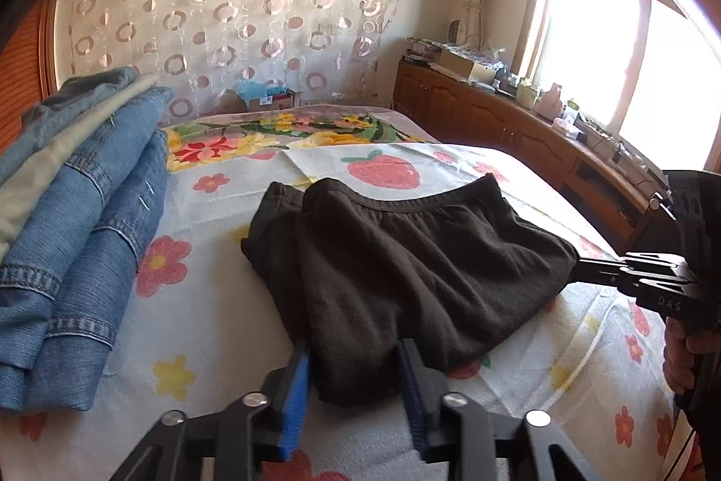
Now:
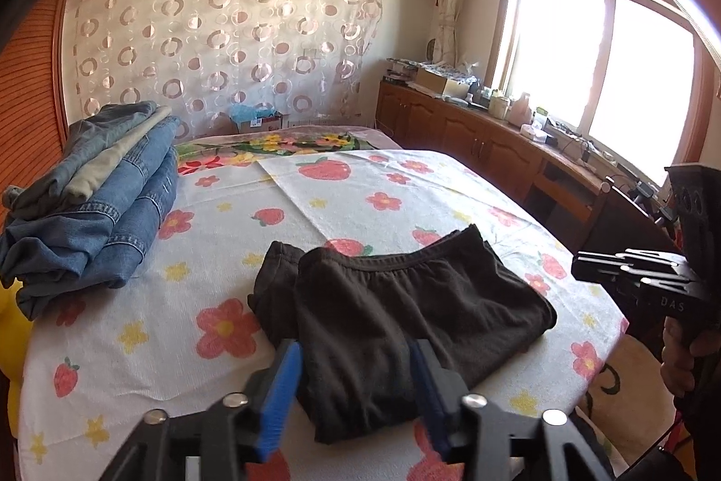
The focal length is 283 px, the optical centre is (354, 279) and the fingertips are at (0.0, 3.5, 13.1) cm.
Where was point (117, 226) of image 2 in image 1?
[58, 300]
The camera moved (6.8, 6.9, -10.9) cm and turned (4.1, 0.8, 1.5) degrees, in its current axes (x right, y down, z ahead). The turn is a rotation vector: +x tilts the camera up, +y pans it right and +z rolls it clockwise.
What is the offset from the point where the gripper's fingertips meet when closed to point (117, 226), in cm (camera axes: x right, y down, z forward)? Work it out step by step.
Match in image 1: (58, 300)
Lens distortion: too large to triangulate
Depth ≈ 19.1 cm
Right of the camera ≈ -22.1 cm
Down from the camera ≈ -5.0 cm
Offset = (right, down, depth) - fingertips = (-22.1, -5.0, 19.1) - (0.0, 3.5, 13.1) = (-22.1, -8.5, 6.0) cm
Would closing now pinch that exact spot? no
